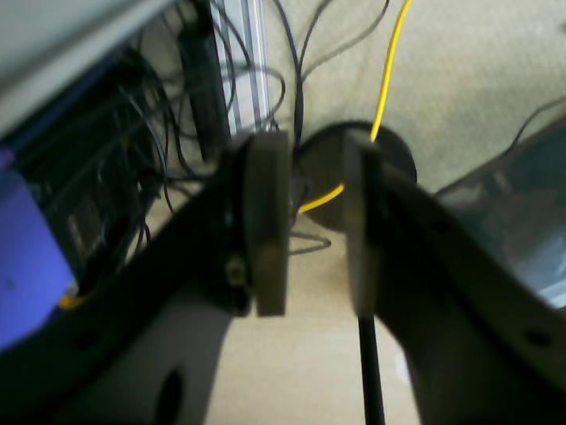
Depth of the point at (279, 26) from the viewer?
591 millimeters

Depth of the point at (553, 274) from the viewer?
516 millimeters

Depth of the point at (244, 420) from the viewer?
1346 millimeters

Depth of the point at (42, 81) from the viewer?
159 millimeters

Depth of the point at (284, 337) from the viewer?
1062 millimeters

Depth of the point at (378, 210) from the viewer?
90 millimeters

